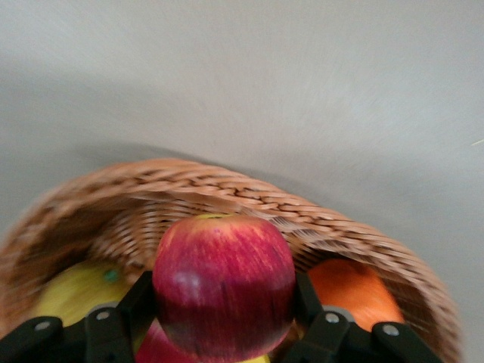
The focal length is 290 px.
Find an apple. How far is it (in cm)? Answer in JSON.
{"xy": [224, 286], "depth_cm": 11.7}
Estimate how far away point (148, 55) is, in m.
0.206
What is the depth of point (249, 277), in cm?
12.1
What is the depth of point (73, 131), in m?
0.216
